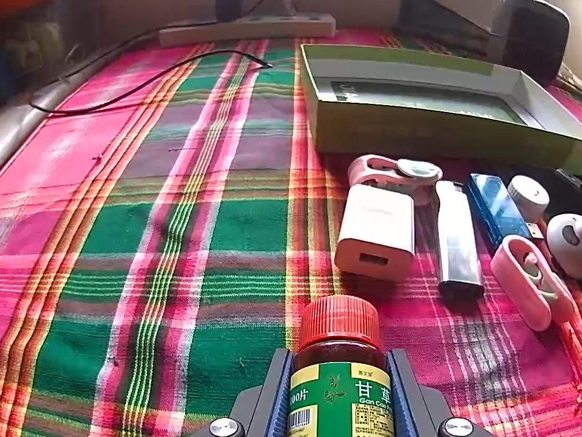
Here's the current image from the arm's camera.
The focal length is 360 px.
Is the measured width of the white charger below 2 inches? True or false?

true

Pick the brown medicine bottle as your reference: is the plaid cloth at x=106, y=251 to the left or to the right in the frame?

left

Taking the white charger as the fixed target, in which direction, right or left, must the plaid cloth at x=106, y=251 travel within the frame?

right

compared to the brown medicine bottle, is the plaid cloth at x=106, y=251 farther from or closer to the camera?

farther

